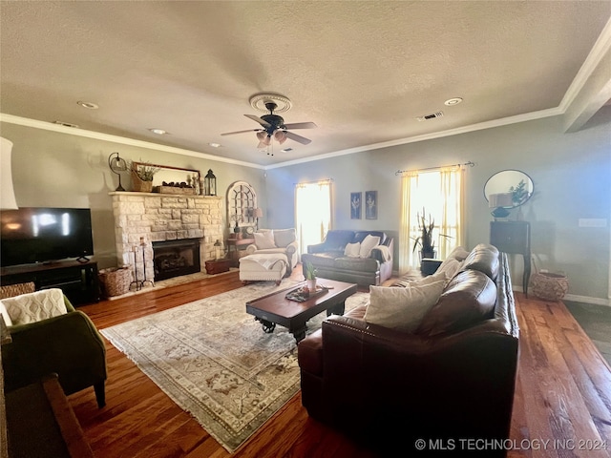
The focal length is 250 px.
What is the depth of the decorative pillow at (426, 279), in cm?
192.8
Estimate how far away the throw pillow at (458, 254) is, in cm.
308.8
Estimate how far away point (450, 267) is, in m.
2.602
